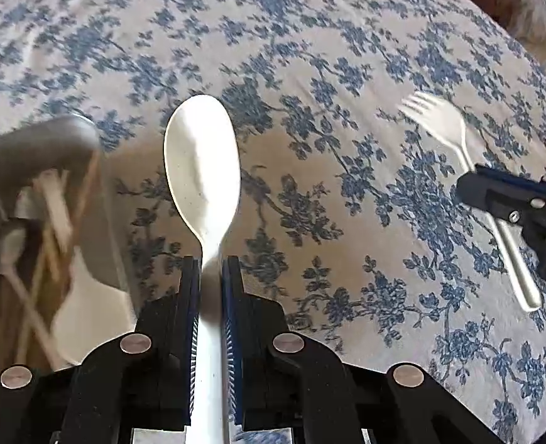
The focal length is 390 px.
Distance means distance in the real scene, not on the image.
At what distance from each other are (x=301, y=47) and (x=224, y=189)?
28.4 cm

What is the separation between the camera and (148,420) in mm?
69

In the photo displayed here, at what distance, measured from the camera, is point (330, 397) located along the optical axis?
69 millimetres

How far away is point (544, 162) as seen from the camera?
1.053ft

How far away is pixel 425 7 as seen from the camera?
44.1 centimetres

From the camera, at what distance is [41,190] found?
0.797 feet

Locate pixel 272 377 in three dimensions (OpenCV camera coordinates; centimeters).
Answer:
(0.1, 3.3, 7.9)

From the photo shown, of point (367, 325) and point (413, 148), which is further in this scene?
point (413, 148)

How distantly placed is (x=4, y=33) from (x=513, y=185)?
0.56 meters

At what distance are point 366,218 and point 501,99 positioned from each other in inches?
9.47

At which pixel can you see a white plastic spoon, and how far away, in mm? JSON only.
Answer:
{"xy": [203, 160], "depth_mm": 149}

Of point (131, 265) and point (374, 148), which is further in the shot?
point (374, 148)

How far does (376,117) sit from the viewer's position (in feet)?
1.07

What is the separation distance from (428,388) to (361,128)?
27.8 centimetres

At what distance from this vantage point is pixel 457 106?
0.35 meters

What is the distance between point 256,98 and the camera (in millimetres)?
328

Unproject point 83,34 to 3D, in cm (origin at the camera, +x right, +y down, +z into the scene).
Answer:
(-21.5, -21.4, 36.8)

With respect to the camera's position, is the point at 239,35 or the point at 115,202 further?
the point at 239,35

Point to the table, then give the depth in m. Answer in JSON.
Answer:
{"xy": [338, 27], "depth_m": 0.394}

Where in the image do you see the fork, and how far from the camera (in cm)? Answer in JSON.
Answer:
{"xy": [442, 122], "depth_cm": 19.4}
